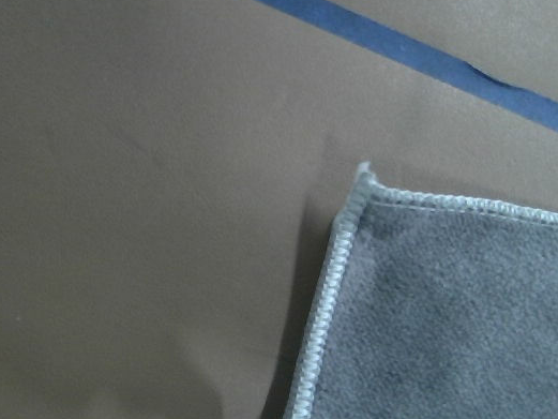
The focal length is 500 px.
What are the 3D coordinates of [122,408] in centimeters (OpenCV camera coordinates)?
(-5.0, 6.4, 16.0)

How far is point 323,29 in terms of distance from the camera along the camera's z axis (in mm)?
170

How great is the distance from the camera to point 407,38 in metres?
0.17

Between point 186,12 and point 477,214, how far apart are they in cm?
11.8

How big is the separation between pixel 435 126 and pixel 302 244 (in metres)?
0.06

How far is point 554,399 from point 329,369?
0.08m

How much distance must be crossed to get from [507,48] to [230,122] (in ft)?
0.34

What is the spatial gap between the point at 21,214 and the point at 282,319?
89 mm

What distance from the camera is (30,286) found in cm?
15.7

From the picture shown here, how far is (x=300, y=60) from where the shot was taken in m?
0.17

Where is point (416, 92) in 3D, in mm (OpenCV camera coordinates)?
(48, -41, 174)

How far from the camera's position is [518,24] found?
0.591 ft

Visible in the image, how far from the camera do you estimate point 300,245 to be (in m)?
0.17

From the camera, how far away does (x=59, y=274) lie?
15.8 cm

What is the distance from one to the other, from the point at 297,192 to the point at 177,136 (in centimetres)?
4.4

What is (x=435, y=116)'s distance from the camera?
17.5 cm

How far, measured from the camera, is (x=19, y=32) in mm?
157

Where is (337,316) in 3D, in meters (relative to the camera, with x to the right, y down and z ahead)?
(0.020, 0.035, 0.165)
